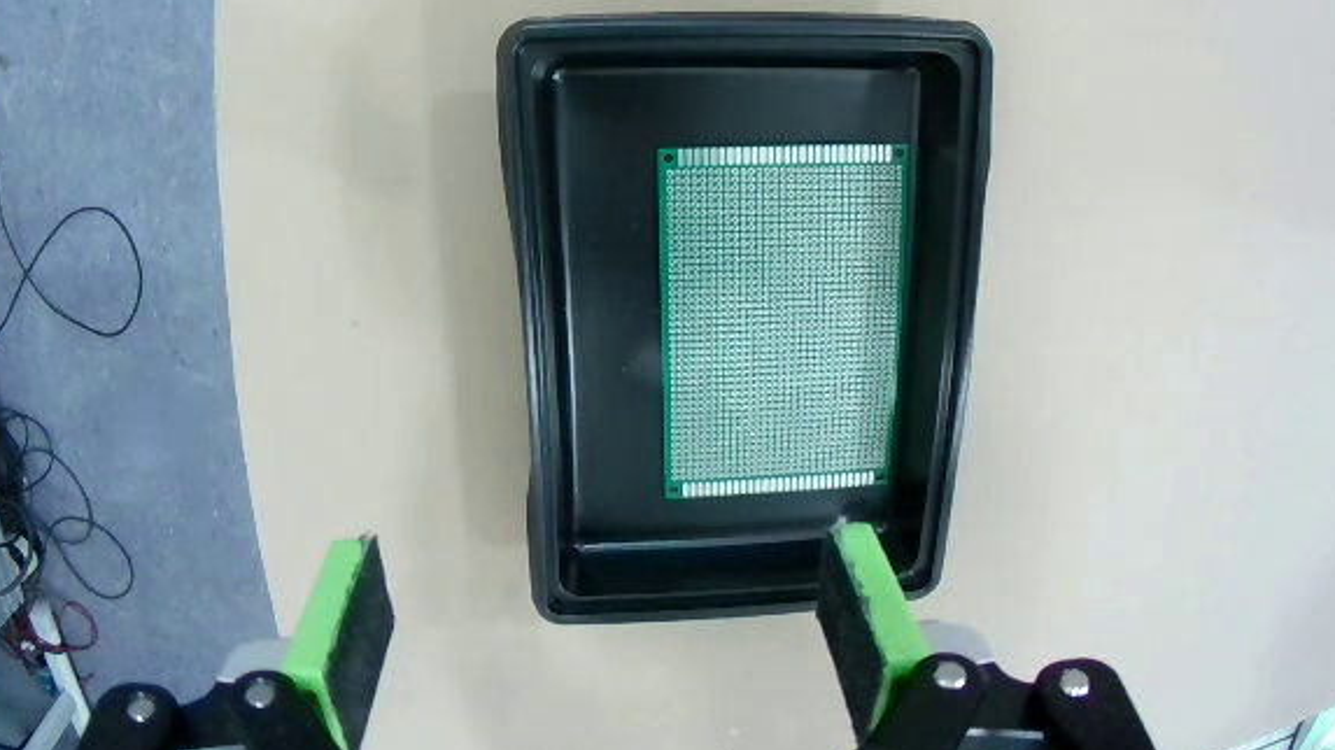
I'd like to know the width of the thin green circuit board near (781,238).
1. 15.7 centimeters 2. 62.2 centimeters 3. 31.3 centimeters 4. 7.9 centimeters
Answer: 4. 7.9 centimeters
